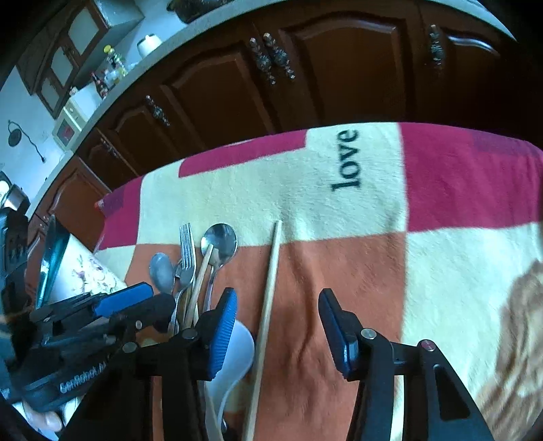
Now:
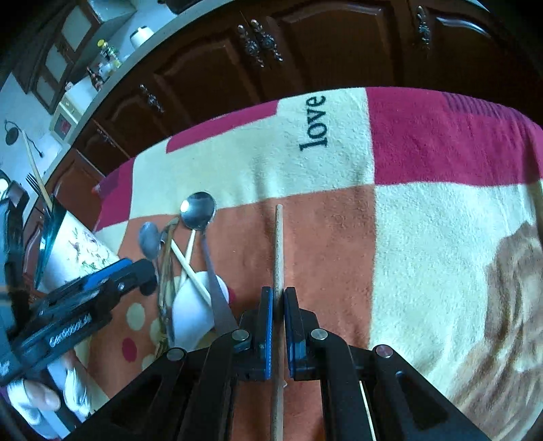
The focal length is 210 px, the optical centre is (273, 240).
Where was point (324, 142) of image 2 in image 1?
[357, 184]
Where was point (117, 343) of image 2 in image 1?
hidden
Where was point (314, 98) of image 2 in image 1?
[346, 133]
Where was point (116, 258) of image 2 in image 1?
[123, 285]
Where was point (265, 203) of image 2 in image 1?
[294, 244]
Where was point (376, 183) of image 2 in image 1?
[408, 230]
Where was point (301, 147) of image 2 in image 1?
[333, 187]
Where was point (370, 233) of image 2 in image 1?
[401, 283]
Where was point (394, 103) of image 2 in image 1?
[426, 143]
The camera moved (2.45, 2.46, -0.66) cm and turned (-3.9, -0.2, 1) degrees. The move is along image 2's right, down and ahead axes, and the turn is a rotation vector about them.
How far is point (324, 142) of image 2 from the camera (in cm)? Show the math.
Match in image 1: (357, 184)
Lens distortion: too large to triangulate
Depth by eye ≈ 15.8 cm
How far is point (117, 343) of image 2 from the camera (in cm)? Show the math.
Match in image 1: hidden, so can't triangulate
Depth by eye ≈ 17.9 cm
